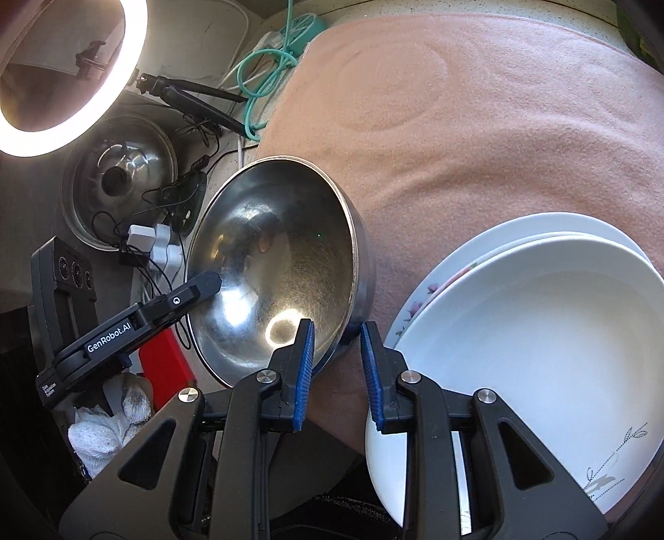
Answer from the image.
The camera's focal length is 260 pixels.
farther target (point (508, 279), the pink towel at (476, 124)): the pink towel at (476, 124)
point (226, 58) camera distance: 355 mm
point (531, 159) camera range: 116 mm
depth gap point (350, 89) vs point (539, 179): 91 mm
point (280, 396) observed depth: 74 mm
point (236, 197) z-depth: 175 mm
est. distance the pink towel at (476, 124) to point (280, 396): 192 mm
